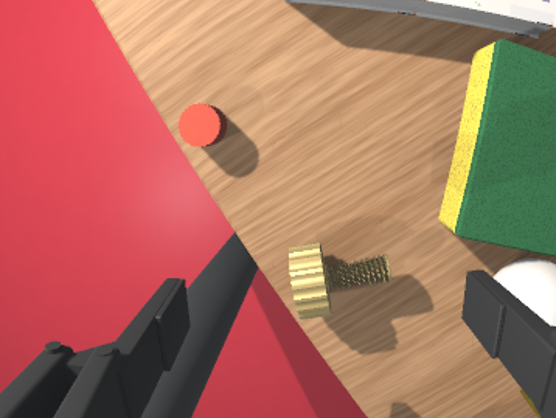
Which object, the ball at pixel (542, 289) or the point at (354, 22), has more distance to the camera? the point at (354, 22)
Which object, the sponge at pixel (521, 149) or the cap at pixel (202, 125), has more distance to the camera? the cap
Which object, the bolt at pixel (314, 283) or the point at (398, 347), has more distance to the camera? the point at (398, 347)
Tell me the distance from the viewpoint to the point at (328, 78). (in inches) 9.0 inches
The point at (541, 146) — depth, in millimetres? 186 millimetres
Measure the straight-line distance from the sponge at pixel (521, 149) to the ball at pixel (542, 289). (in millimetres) 69 millimetres
